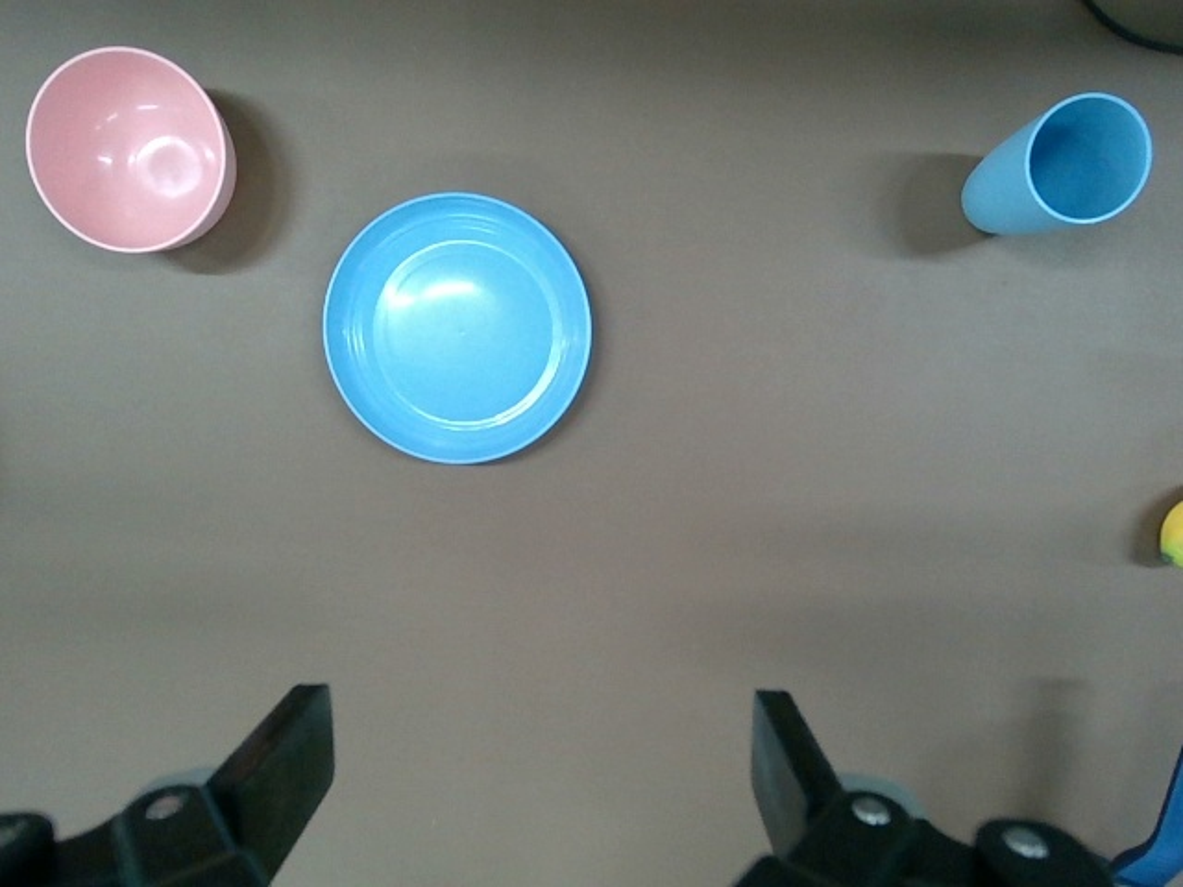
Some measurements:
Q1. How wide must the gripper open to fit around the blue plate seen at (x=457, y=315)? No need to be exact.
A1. 20 centimetres

